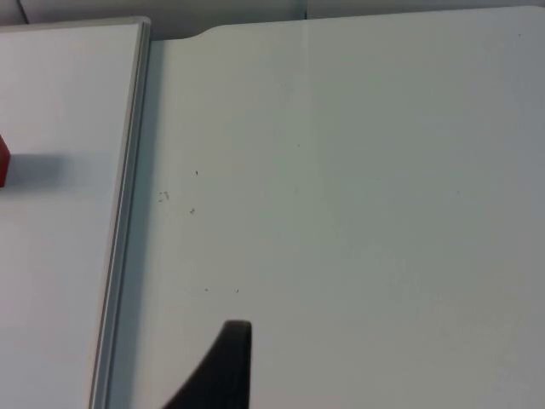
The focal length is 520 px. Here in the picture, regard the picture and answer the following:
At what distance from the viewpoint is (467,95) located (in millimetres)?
591

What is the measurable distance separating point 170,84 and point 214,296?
1.013ft

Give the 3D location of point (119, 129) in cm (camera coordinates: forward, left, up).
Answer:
(57.5, 16.7, 9.9)

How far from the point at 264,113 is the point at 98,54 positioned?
24.5 cm

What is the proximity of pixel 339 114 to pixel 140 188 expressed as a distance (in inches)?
9.19

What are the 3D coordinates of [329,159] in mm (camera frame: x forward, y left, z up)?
(539, -60, 62)

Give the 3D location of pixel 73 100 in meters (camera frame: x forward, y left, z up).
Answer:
(0.610, 0.231, 0.139)

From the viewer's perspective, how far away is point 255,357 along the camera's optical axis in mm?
406

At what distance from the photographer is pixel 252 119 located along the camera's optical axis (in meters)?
0.586

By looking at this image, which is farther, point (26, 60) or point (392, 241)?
point (26, 60)

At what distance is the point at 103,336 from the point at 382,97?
394 mm

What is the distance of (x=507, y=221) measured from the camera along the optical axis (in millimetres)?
478

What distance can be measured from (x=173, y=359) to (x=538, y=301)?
29.7 centimetres

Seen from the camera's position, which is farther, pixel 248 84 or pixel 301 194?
pixel 248 84

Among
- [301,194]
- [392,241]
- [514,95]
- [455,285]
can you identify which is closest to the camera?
[455,285]

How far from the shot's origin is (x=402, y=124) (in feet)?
1.859

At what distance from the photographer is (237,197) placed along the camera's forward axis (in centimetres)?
51.3

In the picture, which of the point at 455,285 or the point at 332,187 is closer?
the point at 455,285

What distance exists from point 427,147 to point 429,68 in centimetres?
13.9

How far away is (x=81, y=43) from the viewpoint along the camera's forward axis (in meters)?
0.687

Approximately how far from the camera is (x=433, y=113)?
57.5 cm

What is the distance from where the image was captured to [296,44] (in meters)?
0.675

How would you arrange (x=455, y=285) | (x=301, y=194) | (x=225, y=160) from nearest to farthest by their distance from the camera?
(x=455, y=285) → (x=301, y=194) → (x=225, y=160)
